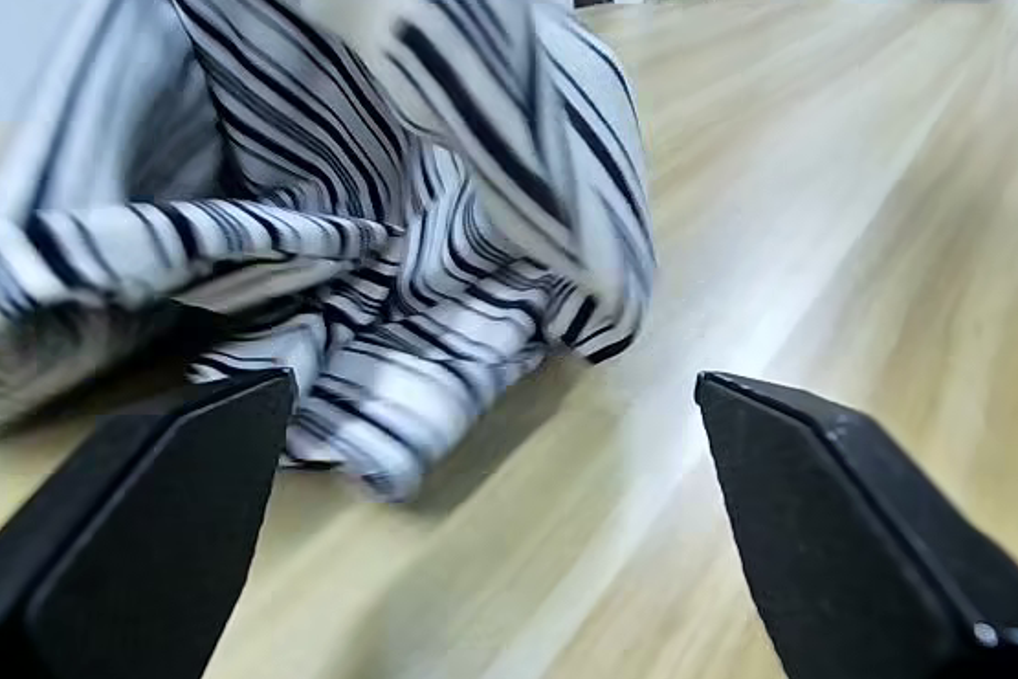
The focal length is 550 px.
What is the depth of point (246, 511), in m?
0.084
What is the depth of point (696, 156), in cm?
31.2
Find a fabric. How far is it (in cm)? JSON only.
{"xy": [349, 147], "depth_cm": 17.0}
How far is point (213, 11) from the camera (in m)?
0.148
